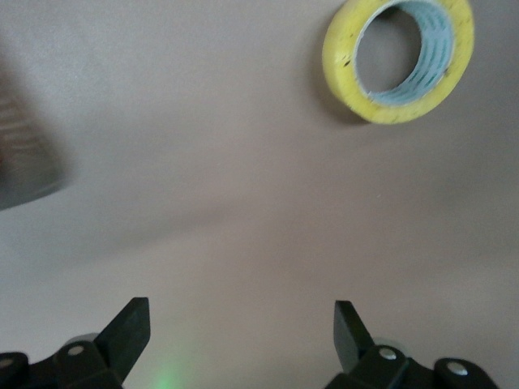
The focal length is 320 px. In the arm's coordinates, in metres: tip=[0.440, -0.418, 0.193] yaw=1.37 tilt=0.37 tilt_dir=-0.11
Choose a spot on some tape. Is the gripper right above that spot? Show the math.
Tape: pixel (443, 20)
Where the gripper would land: (245, 174)
Offset right in the picture ≈ 0.162 m
Offset up in the picture ≈ 0.144 m
Picture right, in the arm's axes = (cos(yaw), sin(yaw)) = (cos(1.37), sin(1.37)) = (0.199, 0.980)
Picture up, in the arm's axes = (-sin(yaw), cos(yaw)) = (-0.980, 0.199)
Move = offset right * picture right + offset up * picture up = 0.162 * (0.199, 0.980) + 0.144 * (-0.980, 0.199) = (-0.109, 0.187) m
New position = tip + move = (0.440, -0.418) + (-0.109, 0.187) = (0.331, -0.231) m
Distance to move = sqrt((-0.109)^2 + 0.187^2) = 0.216 m
Lined up (within 0.02 m)? 0.216 >= 0.02, so no
